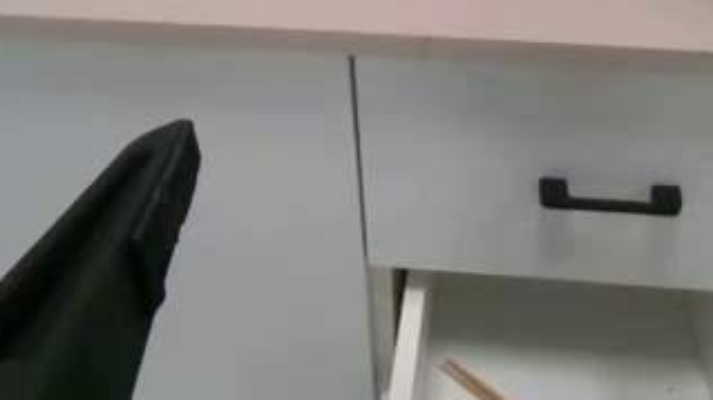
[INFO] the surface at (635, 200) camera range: 0.527m
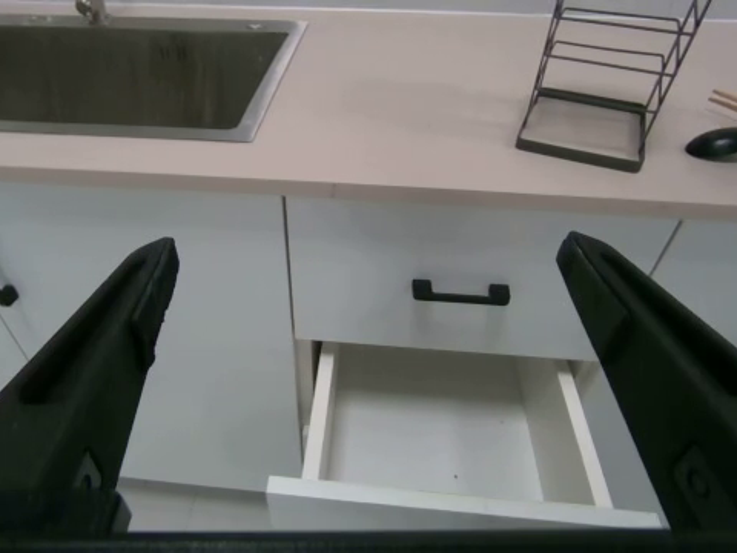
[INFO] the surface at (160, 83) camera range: 0.847m
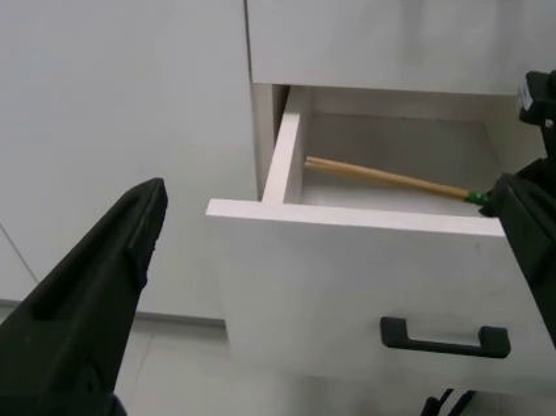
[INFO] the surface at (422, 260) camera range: 0.302m
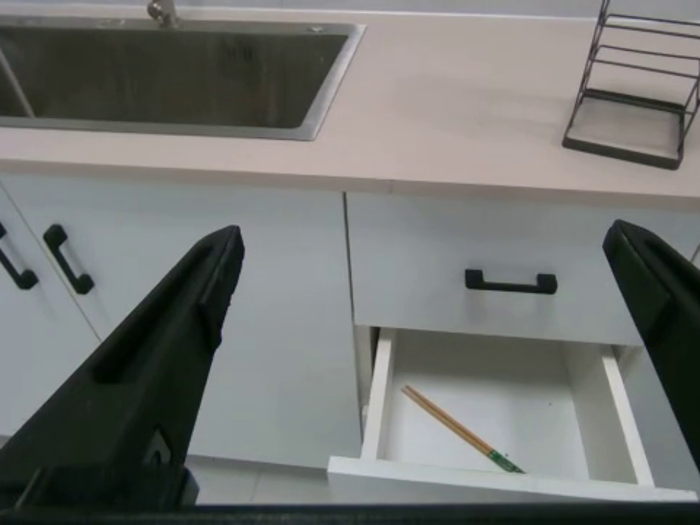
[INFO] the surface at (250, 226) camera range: 0.543m
